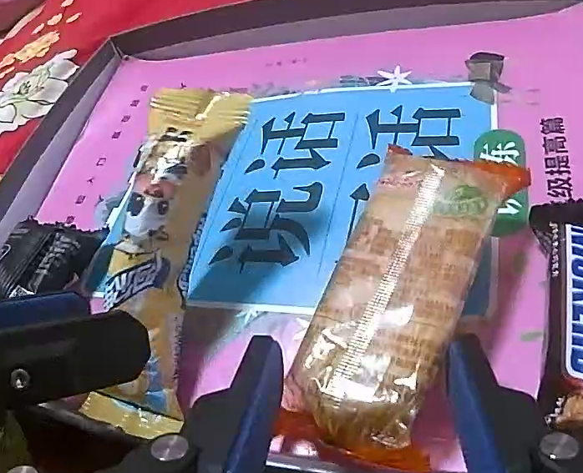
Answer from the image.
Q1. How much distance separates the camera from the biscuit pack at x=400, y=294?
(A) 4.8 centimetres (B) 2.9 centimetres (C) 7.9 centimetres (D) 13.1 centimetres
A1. D

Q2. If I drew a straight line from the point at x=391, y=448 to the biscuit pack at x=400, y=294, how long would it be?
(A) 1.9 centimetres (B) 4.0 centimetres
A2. B

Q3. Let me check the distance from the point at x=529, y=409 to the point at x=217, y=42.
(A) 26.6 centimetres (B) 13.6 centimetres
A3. A

